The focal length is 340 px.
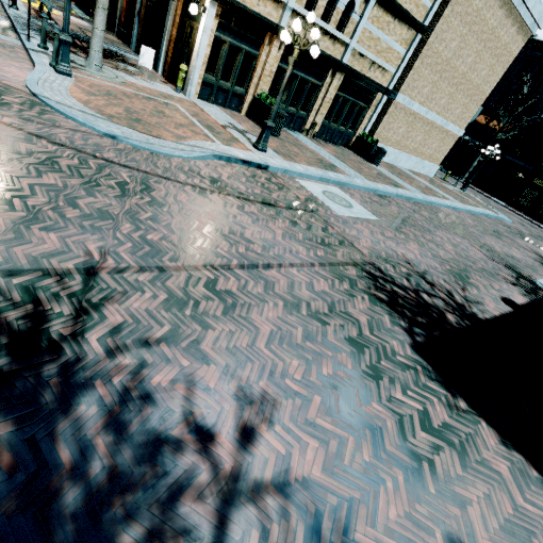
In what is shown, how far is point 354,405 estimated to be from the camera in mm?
3844

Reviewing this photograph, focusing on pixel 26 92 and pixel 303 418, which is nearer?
pixel 303 418

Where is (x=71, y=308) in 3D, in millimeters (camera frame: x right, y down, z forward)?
(-2003, 370, 3275)

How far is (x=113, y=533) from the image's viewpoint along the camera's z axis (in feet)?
6.53

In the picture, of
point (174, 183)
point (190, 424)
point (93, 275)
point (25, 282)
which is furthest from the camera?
point (174, 183)

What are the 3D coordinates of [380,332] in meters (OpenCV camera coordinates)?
(1.70, 0.97, 5.40)

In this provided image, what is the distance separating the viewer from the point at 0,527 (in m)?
1.79

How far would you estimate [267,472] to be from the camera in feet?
9.05

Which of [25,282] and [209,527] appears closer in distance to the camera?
[209,527]

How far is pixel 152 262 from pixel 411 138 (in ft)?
76.6

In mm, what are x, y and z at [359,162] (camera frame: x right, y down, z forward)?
(4455, -5560, 18295)

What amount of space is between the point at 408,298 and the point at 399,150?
766 inches

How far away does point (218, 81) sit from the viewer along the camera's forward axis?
1408 cm

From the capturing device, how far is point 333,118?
18929 millimetres

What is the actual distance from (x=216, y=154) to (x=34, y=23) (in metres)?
10.3

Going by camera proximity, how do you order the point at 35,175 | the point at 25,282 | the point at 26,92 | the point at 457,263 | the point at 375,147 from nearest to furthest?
the point at 25,282, the point at 35,175, the point at 26,92, the point at 457,263, the point at 375,147

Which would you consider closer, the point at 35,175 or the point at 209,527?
the point at 209,527

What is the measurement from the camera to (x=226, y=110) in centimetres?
1474

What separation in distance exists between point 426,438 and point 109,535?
340 centimetres

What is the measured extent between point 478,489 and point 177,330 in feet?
11.9

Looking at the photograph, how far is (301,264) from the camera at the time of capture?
6.18 m

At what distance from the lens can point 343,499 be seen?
2849 millimetres

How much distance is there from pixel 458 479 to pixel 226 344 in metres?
2.86
